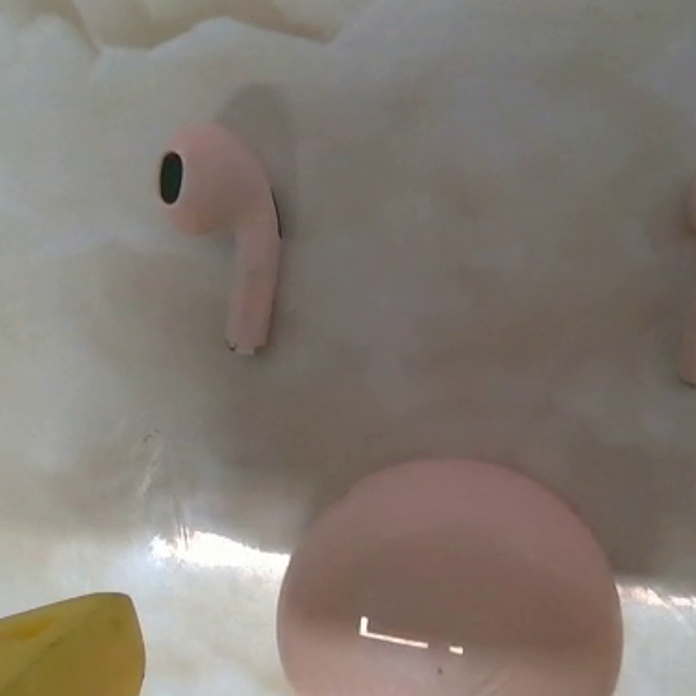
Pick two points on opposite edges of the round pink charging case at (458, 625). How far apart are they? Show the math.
Real size ≈ 4.9 cm
Endpoints: (278, 625), (622, 625)
Apparent size = 622 - 278 = 344 px
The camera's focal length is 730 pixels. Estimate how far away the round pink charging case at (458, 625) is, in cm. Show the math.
Depth = focal length * real size / apparent size = 730 * 4.9 / 344 = 10.4 cm
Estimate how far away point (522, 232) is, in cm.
10.5
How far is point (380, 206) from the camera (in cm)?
10.6
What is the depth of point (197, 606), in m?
0.122
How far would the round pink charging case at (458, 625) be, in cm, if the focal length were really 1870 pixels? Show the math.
Depth = focal length * real size / apparent size = 1870 * 4.9 / 344 = 26.6 cm
